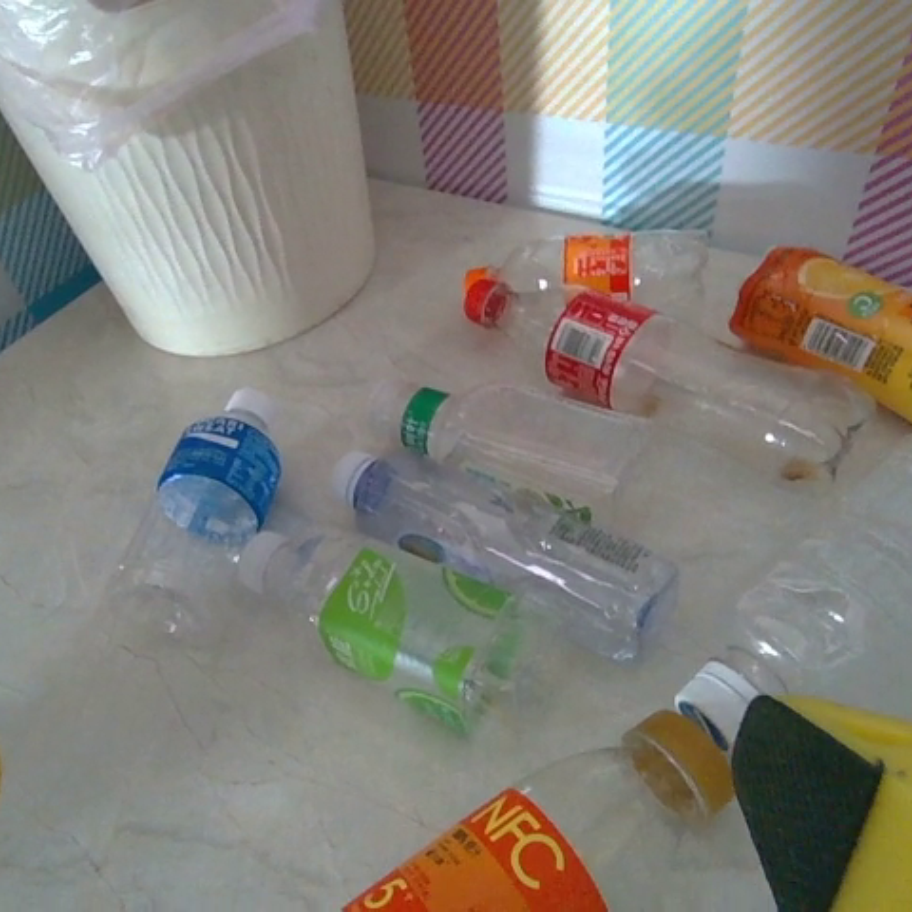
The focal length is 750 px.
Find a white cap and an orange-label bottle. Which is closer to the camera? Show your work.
White cap: pixel (719, 694), depth ≈ 29.5 cm
Orange-label bottle: pixel (504, 859), depth ≈ 24.9 cm
Depths: 24.9 < 29.5
Closer: orange-label bottle
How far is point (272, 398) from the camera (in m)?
0.532
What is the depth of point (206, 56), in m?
0.407
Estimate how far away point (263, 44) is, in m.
0.409
